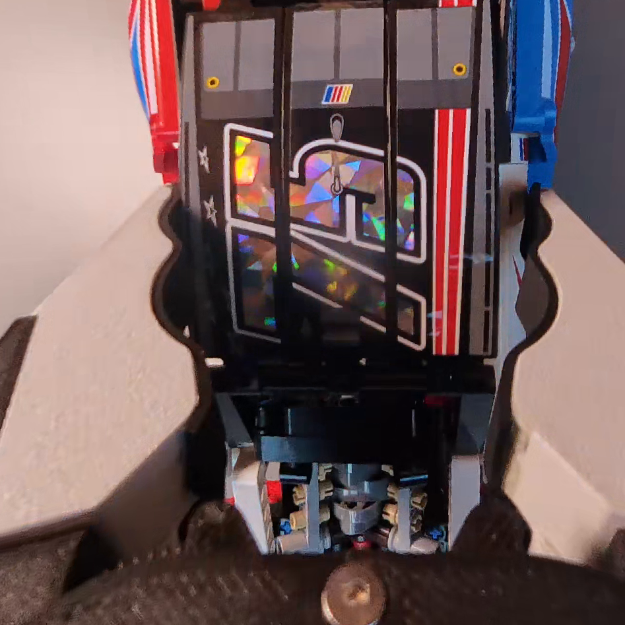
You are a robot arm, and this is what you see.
(1) depth of the surface at (374,263)
(Unit: inches) Just the number.
Solution: 4.7
(2) depth of the surface at (115,48)
(Unit: inches) Just the number.
Solution: 9.7
(3) depth of the surface at (443,304)
(Unit: inches) Just the number.
Solution: 4.7
(4) depth of the surface at (572,129)
(Unit: inches) Just the number.
Solution: 7.3
